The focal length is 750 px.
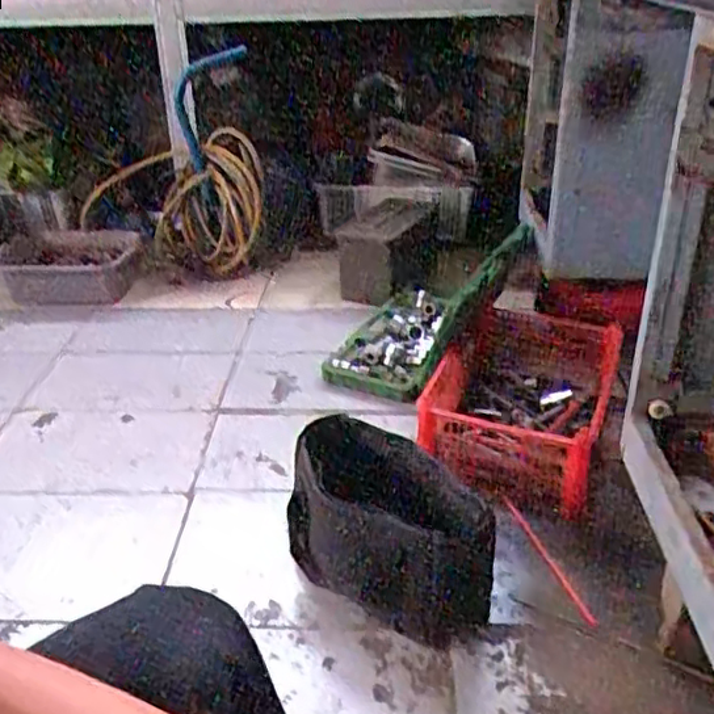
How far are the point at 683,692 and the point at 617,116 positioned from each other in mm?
748

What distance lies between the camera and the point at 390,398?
146.6 cm

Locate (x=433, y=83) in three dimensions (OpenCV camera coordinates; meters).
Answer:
(0.191, -0.681, 1.870)

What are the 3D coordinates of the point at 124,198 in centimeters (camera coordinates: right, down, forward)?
(-60.7, -41.2, 195.7)

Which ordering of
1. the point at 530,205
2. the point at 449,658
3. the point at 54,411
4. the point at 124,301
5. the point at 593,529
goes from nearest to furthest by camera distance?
the point at 449,658
the point at 593,529
the point at 54,411
the point at 530,205
the point at 124,301

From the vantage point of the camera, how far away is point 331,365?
151.9cm

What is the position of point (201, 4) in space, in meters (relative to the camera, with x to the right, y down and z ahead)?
(-0.343, -0.777, 1.656)

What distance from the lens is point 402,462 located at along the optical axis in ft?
3.413

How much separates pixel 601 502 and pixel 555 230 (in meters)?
0.660

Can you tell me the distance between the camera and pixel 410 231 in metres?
1.910

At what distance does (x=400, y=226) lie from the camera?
1905mm

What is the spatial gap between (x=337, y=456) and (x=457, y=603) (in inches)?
9.97

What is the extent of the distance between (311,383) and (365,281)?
1.805 feet

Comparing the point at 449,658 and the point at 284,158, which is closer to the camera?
the point at 449,658

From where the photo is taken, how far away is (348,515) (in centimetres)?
103.5

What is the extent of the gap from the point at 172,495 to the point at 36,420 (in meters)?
0.370

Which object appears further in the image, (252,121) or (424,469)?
(252,121)

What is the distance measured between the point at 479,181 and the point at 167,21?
2.710 ft

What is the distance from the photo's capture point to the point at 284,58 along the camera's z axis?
5.762 ft

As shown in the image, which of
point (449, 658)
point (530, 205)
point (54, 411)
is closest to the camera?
point (449, 658)

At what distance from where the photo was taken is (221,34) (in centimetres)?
169.9

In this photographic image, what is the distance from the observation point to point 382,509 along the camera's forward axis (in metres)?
1.026

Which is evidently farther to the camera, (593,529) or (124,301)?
(124,301)
